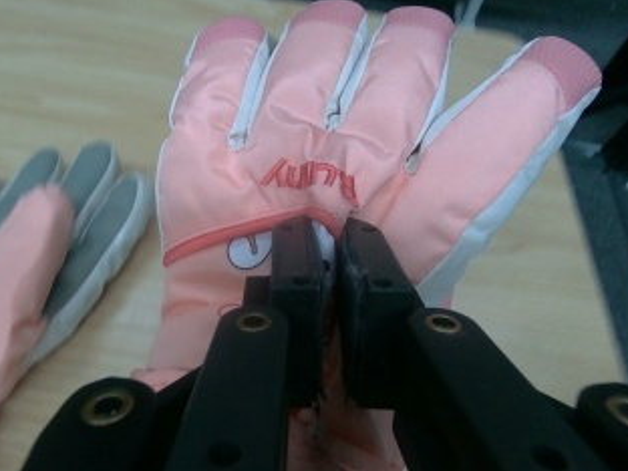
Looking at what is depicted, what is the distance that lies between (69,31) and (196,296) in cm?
35.3

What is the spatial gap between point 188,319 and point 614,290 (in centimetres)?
114.5

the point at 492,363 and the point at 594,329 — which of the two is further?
the point at 594,329

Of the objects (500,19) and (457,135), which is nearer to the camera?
(457,135)

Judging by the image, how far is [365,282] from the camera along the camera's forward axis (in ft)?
0.263

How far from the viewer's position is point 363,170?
12.2cm

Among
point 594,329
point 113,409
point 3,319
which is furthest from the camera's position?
point 594,329

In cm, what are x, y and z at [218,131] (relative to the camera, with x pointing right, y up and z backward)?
(-3.0, 3.3, -13.5)

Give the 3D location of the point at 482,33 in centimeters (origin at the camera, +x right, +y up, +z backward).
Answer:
(15.9, 19.2, -42.7)

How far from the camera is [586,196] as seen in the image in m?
1.169

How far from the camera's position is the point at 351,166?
0.122 meters

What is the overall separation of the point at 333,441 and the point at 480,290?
0.640ft

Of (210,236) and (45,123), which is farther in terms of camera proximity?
(45,123)

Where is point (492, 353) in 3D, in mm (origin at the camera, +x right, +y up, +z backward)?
(26, -17, -65)

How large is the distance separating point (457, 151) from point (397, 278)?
0.055m

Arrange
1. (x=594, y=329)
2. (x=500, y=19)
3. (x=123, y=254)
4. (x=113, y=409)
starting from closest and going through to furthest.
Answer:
(x=113, y=409), (x=123, y=254), (x=594, y=329), (x=500, y=19)

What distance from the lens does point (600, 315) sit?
26.8 centimetres

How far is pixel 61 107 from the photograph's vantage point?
0.303 meters

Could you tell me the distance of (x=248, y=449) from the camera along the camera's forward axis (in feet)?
0.154

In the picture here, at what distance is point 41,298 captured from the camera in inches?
7.39

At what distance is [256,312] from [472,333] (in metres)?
0.034

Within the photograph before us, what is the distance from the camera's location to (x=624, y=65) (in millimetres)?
1124

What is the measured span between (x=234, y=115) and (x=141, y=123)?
196 mm
